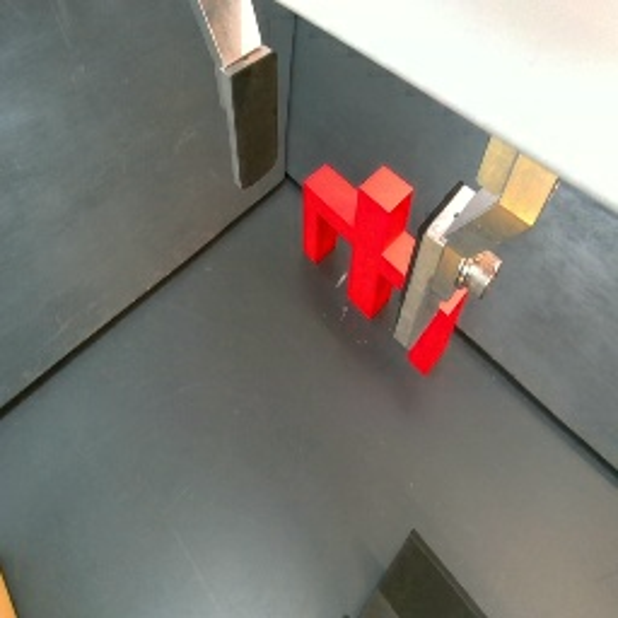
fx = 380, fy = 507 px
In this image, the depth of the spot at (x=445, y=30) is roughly seven centimetres.
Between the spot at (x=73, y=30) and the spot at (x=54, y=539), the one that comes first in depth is the spot at (x=54, y=539).
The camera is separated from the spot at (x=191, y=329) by thirty-five centimetres.
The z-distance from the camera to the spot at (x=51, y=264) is thirty-two centimetres.
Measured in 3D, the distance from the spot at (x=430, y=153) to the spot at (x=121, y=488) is thirty-four centimetres.
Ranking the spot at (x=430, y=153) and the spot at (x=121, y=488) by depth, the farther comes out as the spot at (x=430, y=153).
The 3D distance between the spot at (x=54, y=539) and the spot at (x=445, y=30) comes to thirty-three centimetres.
